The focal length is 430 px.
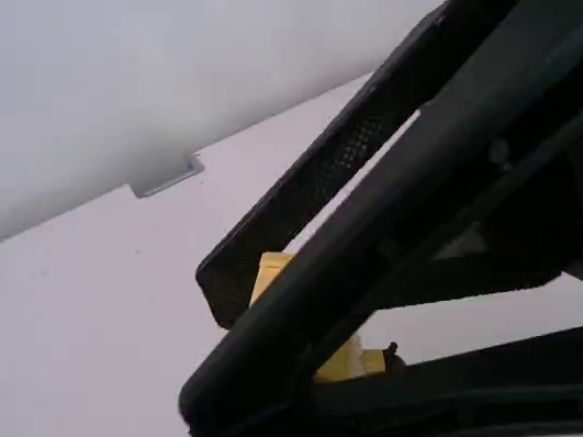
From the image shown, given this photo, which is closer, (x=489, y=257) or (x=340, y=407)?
(x=340, y=407)

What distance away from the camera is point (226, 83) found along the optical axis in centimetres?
43.3

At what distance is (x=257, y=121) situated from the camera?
1.565ft

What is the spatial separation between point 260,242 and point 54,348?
27.2 centimetres

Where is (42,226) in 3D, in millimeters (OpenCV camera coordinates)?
(-216, 7, 388)

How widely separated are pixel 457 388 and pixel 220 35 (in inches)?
16.03

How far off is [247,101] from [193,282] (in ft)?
0.720

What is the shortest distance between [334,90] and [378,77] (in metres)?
0.414

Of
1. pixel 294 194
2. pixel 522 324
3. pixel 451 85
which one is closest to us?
pixel 451 85

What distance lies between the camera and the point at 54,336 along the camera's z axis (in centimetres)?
30.5

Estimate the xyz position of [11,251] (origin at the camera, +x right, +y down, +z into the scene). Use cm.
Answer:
(-23.1, 2.8, 37.0)

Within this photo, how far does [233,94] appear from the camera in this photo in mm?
444

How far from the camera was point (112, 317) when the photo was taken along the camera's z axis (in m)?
0.308

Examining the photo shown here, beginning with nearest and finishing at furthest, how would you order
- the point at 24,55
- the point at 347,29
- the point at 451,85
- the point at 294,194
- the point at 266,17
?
the point at 451,85 → the point at 294,194 → the point at 24,55 → the point at 266,17 → the point at 347,29

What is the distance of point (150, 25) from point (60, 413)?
0.298 m

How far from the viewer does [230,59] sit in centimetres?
42.0

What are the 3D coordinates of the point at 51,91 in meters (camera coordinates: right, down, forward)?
(-0.193, -0.102, 0.359)

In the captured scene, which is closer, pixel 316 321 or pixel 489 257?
pixel 316 321

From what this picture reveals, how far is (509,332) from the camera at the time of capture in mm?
258

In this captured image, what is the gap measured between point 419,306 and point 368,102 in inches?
8.75

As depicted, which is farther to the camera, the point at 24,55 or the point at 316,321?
the point at 24,55

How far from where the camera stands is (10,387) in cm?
28.2

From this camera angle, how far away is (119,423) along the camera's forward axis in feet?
0.837
